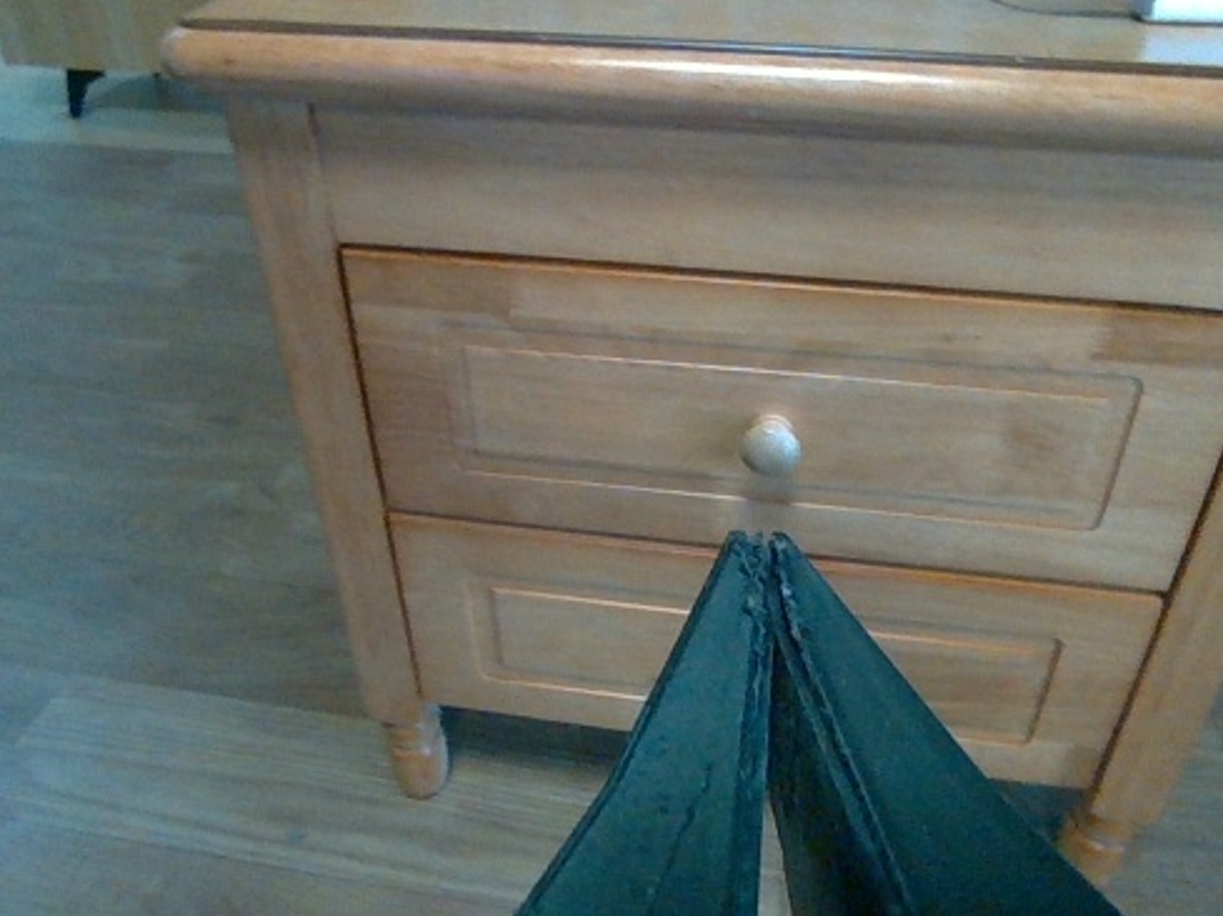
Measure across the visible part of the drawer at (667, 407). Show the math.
Real size: about 36.8 cm
Endpoints: (365, 381), (1220, 455)
Size in the image = sqrt((1220 - 365)^2 + (455 - 381)^2) = 858 px
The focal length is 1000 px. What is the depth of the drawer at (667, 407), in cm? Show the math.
Distance from the camera = focal length * real size / size in the image = 1000 * 36.8 / 858 = 42.9 cm
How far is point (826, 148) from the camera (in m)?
0.360
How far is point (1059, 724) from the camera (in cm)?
50.7
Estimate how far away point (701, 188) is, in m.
0.377
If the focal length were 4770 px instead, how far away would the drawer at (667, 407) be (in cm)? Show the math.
Distance from the camera = focal length * real size / size in the image = 4770 * 36.8 / 858 = 204.6 cm
